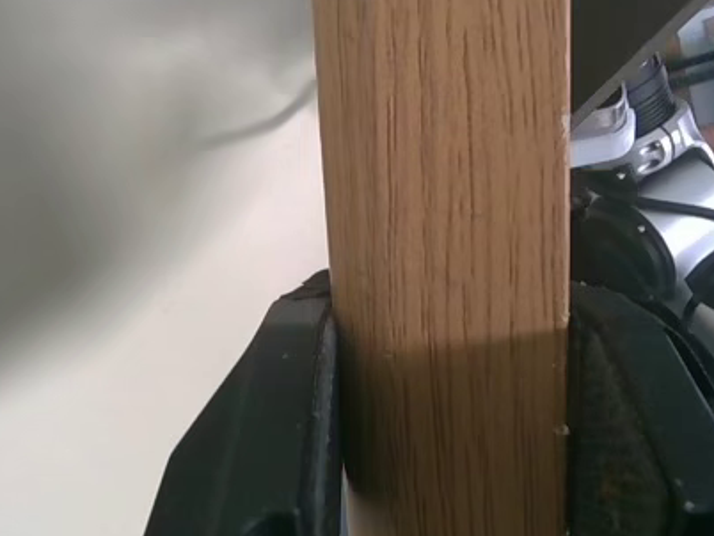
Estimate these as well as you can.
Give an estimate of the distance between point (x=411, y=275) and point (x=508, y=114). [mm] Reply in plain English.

Going straight from point (x=411, y=275) to point (x=508, y=114) covers 21mm.

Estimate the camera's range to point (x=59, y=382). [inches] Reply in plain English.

Point (x=59, y=382) lies at roughly 8.0in from the camera.

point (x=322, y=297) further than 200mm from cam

no

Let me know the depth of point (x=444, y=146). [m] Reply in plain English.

Along the camera's viewing axis, point (x=444, y=146) is 0.076m out.

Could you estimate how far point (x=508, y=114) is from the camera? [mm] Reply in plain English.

The distance between the lens and point (x=508, y=114) is 75mm.

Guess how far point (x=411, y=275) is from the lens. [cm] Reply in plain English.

From the viewpoint of this photo, point (x=411, y=275) is 7.8cm away.

